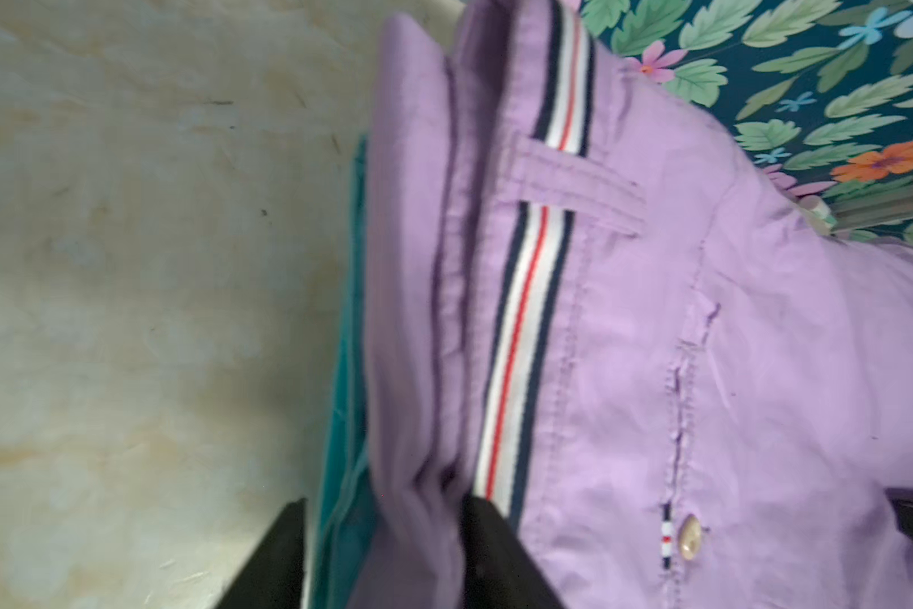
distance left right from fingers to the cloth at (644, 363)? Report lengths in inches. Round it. 3 in right
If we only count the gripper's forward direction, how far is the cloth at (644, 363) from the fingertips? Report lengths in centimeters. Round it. ~5 cm
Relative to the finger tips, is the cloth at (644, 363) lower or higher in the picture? higher
